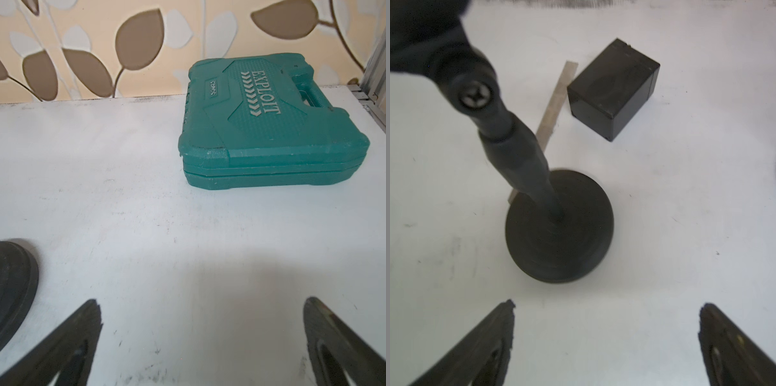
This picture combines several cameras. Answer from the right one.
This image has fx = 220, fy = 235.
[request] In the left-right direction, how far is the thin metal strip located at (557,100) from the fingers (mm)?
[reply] left: 70 millimeters
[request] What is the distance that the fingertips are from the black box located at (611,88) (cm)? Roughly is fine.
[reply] 23 centimeters
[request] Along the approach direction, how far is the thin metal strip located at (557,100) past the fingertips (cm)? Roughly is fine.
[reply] 26 centimeters
